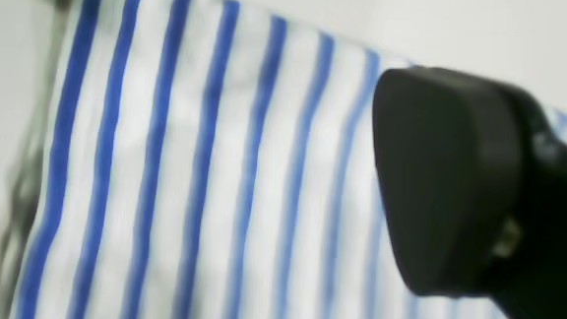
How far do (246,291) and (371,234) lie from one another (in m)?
0.052

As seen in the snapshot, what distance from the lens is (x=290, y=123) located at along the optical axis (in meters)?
0.203

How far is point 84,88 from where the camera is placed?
176 millimetres

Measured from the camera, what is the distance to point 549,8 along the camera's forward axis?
24.7cm

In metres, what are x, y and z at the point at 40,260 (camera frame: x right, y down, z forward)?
(-0.080, 0.033, 0.168)

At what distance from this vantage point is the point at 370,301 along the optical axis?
0.210 meters

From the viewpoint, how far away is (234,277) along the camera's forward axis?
19.2cm

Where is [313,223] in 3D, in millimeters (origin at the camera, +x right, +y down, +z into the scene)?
(9, 23, 204)

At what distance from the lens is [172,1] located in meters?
0.189

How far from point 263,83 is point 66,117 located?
0.073 metres

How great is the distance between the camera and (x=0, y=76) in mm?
169

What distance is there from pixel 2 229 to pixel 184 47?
89 millimetres

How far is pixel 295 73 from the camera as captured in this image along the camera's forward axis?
20.5 cm

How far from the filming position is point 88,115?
176 mm

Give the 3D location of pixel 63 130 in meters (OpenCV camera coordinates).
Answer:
(-0.075, -0.010, 0.173)

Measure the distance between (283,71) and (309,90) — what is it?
0.012m
